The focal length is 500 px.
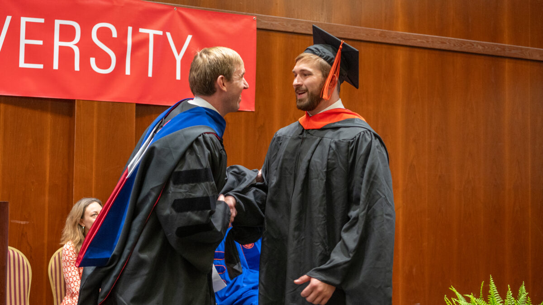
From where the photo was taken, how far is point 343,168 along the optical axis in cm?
228

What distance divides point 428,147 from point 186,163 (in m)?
3.82

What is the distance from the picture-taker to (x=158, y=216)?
2.05 metres

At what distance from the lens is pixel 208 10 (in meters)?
4.46

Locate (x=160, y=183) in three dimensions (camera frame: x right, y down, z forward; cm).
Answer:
(-45, 13, 203)

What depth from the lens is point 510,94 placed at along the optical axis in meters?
5.69

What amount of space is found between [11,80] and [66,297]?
1.74 metres

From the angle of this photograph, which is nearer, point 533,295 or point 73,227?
point 73,227

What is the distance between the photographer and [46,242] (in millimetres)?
4066

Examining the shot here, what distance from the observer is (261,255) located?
2463mm

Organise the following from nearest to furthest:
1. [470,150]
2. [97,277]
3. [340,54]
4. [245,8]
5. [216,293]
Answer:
[97,277], [340,54], [216,293], [245,8], [470,150]

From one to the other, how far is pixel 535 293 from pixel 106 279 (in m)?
5.23

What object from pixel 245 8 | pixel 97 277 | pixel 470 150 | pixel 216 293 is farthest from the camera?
pixel 470 150

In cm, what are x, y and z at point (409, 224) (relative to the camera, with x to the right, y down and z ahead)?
(143, 74, 516)

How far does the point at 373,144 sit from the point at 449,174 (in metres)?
3.45

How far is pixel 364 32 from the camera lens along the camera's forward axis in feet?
16.3

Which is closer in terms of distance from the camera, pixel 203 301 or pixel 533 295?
pixel 203 301

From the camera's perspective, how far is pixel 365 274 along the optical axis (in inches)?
82.7

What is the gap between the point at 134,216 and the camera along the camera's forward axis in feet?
6.85

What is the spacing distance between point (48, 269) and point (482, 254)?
4342 mm

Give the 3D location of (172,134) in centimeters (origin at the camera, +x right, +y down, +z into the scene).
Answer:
(-42, -8, 210)

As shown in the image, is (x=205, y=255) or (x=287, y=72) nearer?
(x=205, y=255)

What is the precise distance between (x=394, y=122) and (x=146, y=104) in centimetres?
251
